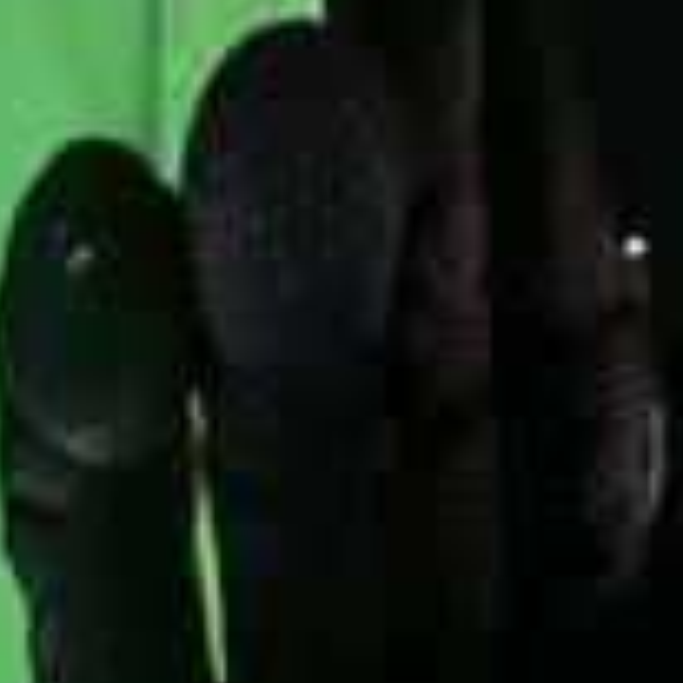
**Depth of the spot at pixel <23, 89> from the viewer (cm)? Leave out the unit.**
110.1

**How far does the camera sit from the spot at pixel <162, 36> (cm)? Leave out the unit.**
120.2

**What depth does the camera see the spot at pixel <116, 122> at (cm)? Leave out the unit.**
118.1

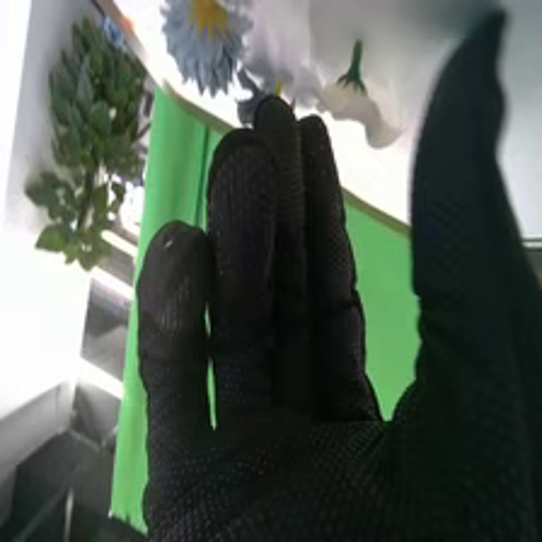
**Depth of the spot at pixel <122, 85> from the viewer (cm)? Leave out the unit.**
254.5

**How far does the camera sit from the spot at pixel <107, 470> (cm)? Leave out the unit.**
300.5

**What depth does the camera see the spot at pixel <127, 66> at (cm)? Leave out the unit.**
255.3

